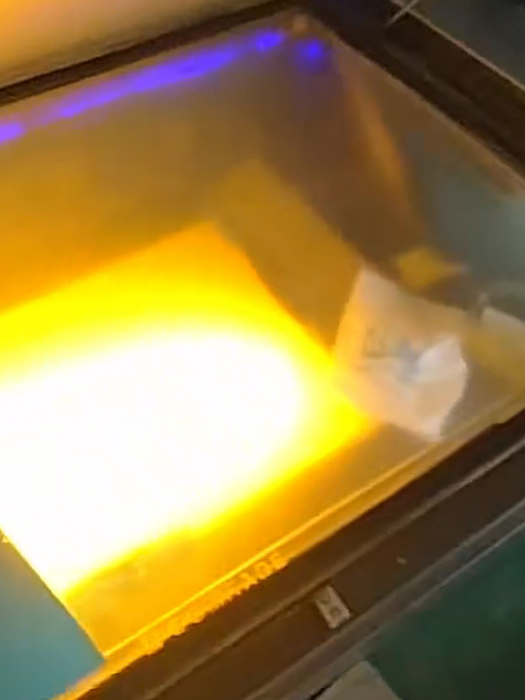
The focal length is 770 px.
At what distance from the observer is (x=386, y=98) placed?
121.1 cm

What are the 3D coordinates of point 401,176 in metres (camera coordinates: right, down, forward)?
(0.224, -0.284, 1.248)

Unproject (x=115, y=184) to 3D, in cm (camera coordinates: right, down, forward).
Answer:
(-24.2, -27.6, 126.3)

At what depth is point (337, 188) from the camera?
51.36 inches

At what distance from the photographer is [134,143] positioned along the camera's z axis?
1257 millimetres

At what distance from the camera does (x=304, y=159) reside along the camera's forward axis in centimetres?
129.7

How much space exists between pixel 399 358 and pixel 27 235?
2.057 feet

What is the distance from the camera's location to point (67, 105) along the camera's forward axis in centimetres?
123.0

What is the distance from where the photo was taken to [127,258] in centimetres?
127.2

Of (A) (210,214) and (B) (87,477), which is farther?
(A) (210,214)

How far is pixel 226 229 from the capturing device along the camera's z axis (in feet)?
4.12

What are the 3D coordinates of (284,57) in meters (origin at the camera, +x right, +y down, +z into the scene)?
(0.036, -0.483, 1.253)

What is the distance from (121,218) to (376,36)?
1.633 feet

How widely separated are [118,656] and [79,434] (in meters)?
0.36

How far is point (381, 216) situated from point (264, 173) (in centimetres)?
20.7

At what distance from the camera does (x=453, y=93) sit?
114.3cm

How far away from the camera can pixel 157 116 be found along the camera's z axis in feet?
4.13

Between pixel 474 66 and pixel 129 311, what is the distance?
2.093 feet

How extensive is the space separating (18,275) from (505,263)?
762 millimetres
